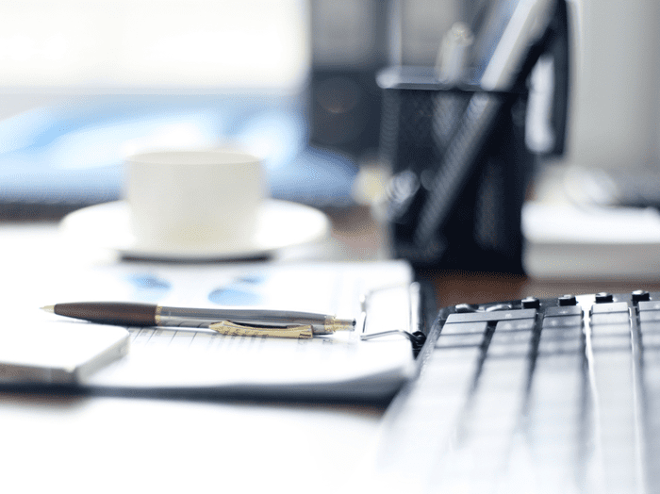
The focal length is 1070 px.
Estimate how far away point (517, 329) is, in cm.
41.7
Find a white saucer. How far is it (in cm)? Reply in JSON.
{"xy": [260, 244], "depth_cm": 56.7}
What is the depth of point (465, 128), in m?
0.58
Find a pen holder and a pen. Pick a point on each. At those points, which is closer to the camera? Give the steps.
Pen holder: pixel (453, 173), depth ≈ 58.0 cm
Pen: pixel (206, 319), depth ≈ 44.8 cm
Depths: 44.8 < 58.0
Closer to the camera: pen
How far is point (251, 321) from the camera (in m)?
0.45
